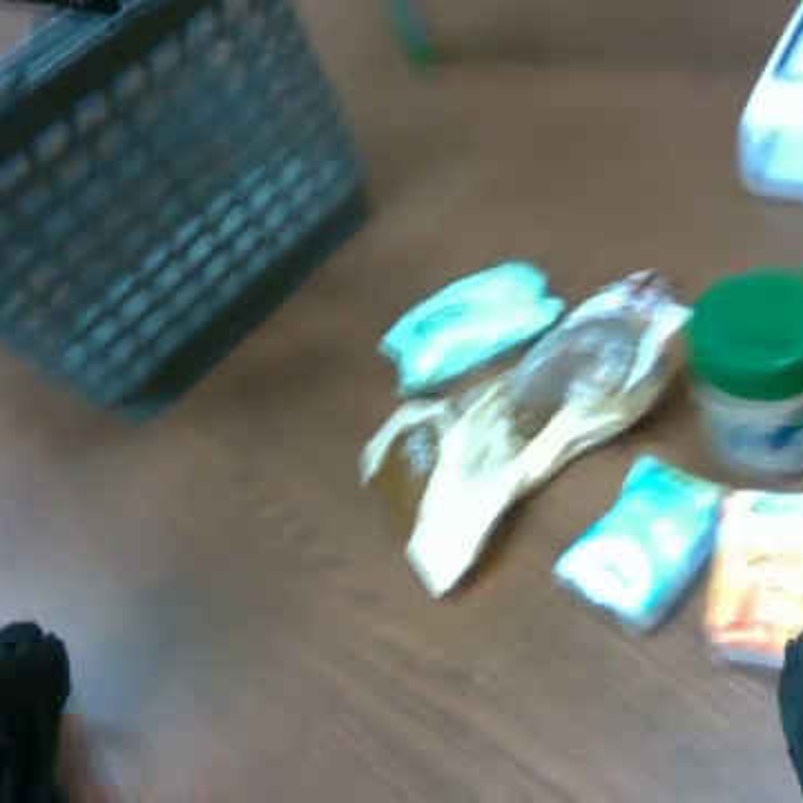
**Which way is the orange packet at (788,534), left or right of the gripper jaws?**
Right

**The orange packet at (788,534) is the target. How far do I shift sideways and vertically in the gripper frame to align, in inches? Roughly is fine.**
6 in right, 4 in down

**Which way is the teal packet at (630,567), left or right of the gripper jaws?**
Right

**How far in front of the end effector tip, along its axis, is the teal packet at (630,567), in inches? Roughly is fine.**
8 in

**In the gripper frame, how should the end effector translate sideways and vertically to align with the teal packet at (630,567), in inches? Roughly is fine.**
3 in right, 5 in down

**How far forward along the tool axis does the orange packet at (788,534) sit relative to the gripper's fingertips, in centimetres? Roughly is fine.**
19 cm

